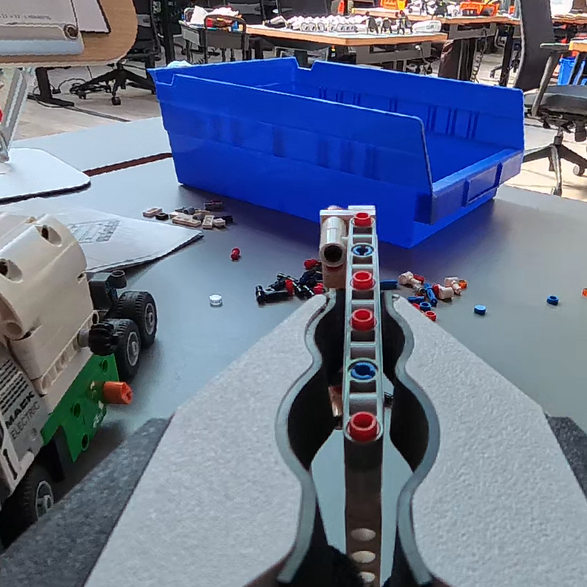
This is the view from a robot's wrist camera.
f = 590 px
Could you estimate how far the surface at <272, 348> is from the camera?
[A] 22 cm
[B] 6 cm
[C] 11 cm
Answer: C
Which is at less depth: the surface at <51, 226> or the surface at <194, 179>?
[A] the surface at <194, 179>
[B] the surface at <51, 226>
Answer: B
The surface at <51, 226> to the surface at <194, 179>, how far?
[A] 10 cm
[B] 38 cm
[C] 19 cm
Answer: B
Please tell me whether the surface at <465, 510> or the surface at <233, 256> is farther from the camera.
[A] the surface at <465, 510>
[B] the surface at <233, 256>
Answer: B
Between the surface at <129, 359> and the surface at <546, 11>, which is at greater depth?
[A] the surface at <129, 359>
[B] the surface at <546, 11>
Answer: B
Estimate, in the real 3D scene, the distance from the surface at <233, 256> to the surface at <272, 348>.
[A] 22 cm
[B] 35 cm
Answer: B
